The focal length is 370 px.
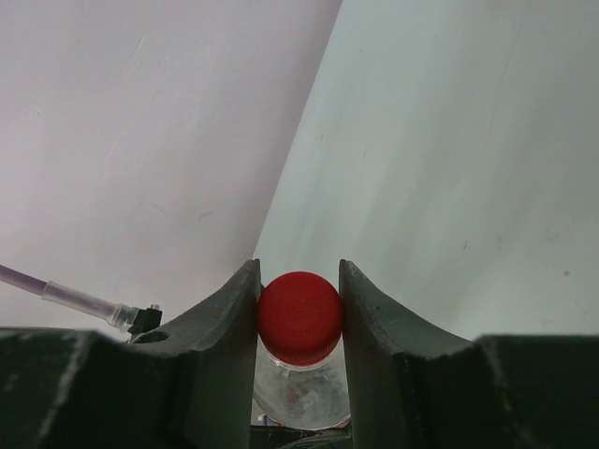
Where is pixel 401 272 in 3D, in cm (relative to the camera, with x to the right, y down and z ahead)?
(13.1, 6.1, 48.6)

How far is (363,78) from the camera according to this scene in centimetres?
64.8

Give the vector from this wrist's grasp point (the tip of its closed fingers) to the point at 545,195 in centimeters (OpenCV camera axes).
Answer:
(24.1, -4.8, 21.0)

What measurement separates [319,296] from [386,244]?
40.2cm

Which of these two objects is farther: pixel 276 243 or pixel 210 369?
pixel 276 243

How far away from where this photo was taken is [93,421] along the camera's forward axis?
0.04 m

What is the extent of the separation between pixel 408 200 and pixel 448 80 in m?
0.17

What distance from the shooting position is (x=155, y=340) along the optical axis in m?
0.07

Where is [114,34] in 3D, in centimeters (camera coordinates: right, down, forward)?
(-33.1, -33.7, 63.3)

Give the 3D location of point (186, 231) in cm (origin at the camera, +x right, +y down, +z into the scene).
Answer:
(-25.9, 1.0, 81.1)

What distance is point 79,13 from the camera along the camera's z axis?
601mm

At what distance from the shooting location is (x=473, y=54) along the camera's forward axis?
1.525 feet

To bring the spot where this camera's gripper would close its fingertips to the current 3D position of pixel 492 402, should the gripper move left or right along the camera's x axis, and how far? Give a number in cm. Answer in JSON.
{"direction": "right", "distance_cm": 1.9}

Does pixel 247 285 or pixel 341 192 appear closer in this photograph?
pixel 247 285

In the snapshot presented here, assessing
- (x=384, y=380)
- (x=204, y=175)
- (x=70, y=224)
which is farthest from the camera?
(x=204, y=175)

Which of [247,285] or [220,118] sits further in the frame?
[220,118]

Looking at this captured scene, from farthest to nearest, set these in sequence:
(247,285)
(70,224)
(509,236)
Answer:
(70,224) > (509,236) > (247,285)

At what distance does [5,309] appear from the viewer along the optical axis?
26.79 inches

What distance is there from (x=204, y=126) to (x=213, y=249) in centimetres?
27.8

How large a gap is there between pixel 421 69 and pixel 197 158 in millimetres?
471

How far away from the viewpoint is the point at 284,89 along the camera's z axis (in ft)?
2.69

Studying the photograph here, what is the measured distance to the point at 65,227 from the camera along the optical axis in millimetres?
690

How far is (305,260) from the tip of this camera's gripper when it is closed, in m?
0.53

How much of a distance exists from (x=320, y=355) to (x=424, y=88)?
49.5cm

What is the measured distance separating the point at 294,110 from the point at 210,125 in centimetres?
20.1

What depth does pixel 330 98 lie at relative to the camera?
721mm

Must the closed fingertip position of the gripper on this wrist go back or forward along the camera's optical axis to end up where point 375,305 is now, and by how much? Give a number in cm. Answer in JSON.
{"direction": "back", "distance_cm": 5.4}
